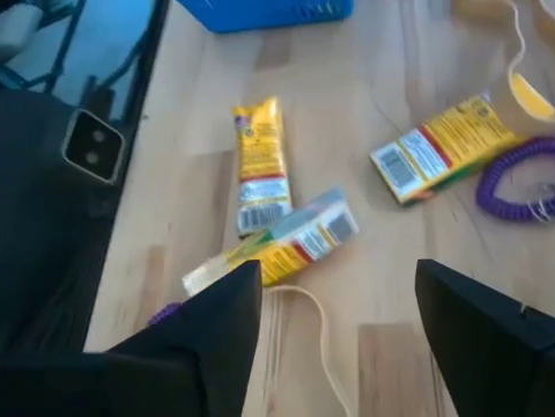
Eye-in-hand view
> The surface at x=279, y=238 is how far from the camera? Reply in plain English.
Looks like 19.4 cm.
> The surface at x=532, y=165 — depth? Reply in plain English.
About 19.0 cm from the camera.
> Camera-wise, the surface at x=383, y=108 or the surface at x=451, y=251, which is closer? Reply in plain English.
The surface at x=451, y=251 is nearer the lens.
